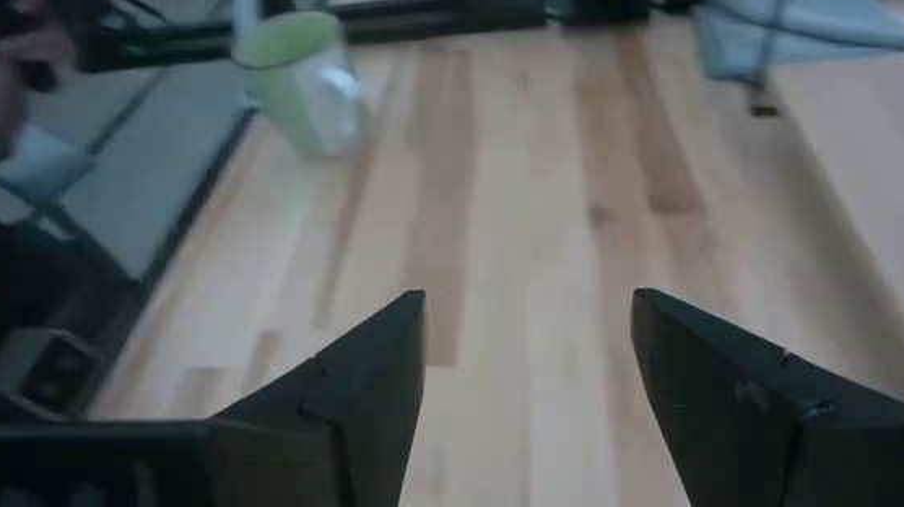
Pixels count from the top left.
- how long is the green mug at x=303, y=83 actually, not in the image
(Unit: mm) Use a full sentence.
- The span of the green mug at x=303, y=83 along its longest direction is 122 millimetres.
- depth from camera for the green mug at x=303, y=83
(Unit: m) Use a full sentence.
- The depth of the green mug at x=303, y=83 is 0.398 metres.
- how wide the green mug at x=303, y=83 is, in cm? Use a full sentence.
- From the image, the width of the green mug at x=303, y=83 is estimated at 7.8 centimetres.
